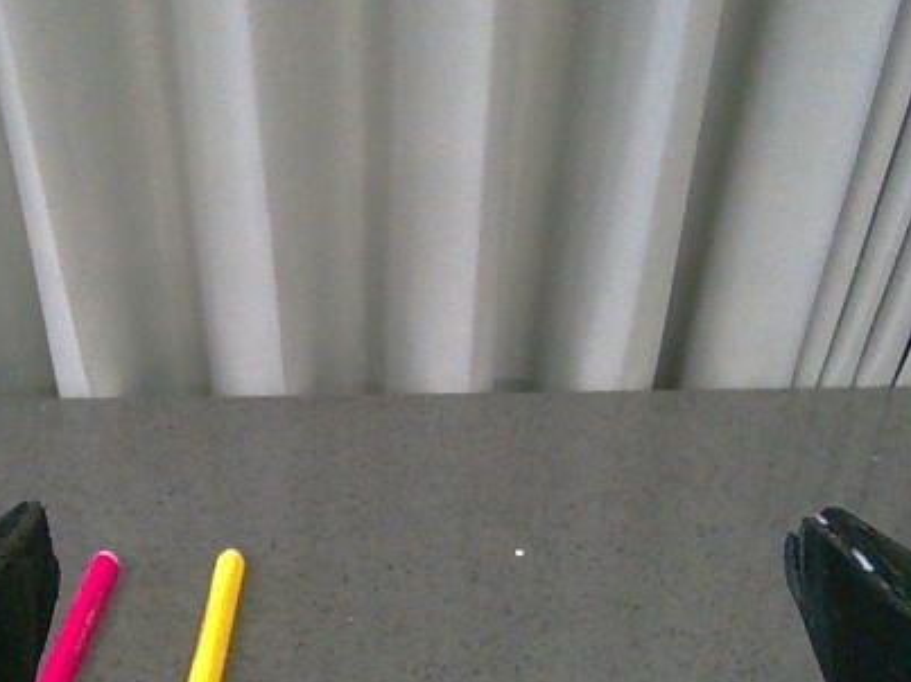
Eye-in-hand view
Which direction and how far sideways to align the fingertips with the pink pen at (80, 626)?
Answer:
Estimate: 138 mm to the left.
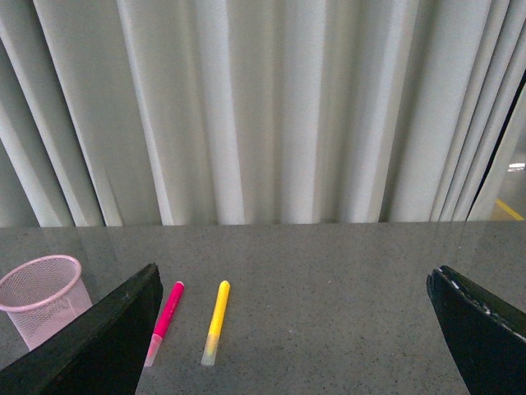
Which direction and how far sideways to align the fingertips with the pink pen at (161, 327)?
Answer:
Estimate: 143 mm to the left.
